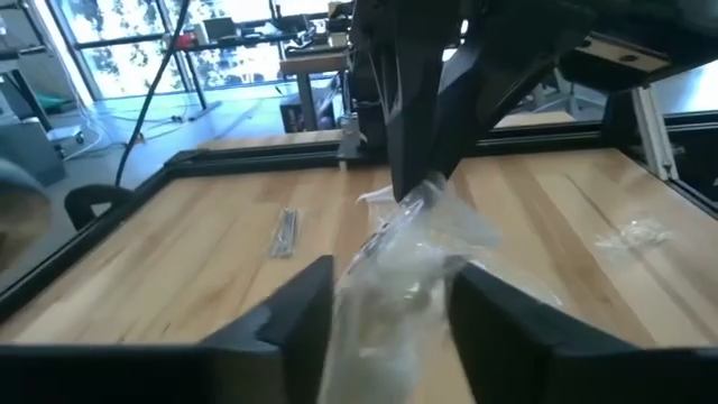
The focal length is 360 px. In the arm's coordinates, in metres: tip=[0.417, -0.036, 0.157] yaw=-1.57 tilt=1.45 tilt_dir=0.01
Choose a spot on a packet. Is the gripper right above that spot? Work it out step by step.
Packet: pixel (410, 275)
Where the gripper would land: (394, 268)
Gap right in the image ≈ 0.004 m
Gap up in the image ≈ -0.007 m
Image right, in the arm's axes = (cos(yaw), sin(yaw)) = (cos(-1.57), sin(-1.57)) = (0.001, -1.000)
Image up, in the arm's axes = (-sin(yaw), cos(yaw)) = (1.000, 0.001)
Move = gap right × image right + gap up × image up = 0.004 × (0.001, -1.000) + (-0.007) × (1.000, 0.001) = (-0.007, -0.004) m
Goal = tip + move = (0.417, -0.036) + (-0.007, -0.004) = (0.410, -0.040) m
Length of the move = √((-0.007)² + (-0.004)²) = 0.008 m
Lined up (within 0.02 m)? 0.008 < 0.02, so yes
